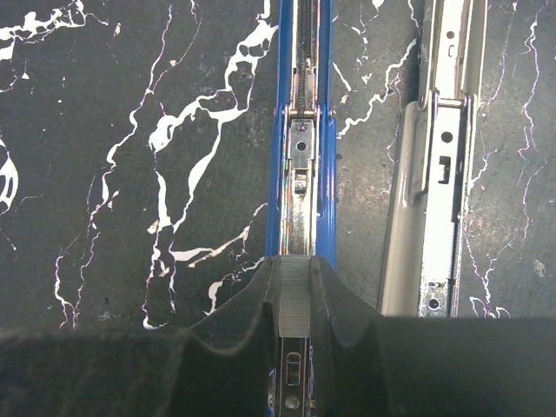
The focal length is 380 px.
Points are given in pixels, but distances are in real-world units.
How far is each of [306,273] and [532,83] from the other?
0.494 ft

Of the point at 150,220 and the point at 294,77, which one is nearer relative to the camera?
the point at 294,77

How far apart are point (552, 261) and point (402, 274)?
0.07m

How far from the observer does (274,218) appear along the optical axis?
0.18m

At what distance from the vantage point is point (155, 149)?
201mm

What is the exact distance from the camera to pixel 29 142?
0.690 feet

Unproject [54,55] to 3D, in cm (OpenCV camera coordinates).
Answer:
(-12.2, -8.4, 21.3)

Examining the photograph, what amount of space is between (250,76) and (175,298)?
0.12 m

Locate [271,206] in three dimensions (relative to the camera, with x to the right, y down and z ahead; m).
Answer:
(-0.003, -0.001, 0.190)

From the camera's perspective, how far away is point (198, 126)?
0.20 meters

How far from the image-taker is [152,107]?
20.3 centimetres

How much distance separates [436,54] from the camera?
166 mm

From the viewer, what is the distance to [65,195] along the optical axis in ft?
0.67

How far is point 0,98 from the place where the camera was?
8.45 inches

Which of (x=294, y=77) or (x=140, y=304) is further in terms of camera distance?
(x=140, y=304)

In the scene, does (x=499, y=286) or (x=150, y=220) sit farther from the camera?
(x=150, y=220)

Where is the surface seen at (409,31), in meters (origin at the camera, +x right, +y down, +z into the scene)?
(0.068, -0.091, 0.189)

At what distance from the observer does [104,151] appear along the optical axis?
20.4 cm

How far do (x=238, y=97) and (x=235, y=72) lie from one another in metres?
0.01

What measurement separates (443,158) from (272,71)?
3.82 inches

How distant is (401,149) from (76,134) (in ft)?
0.56
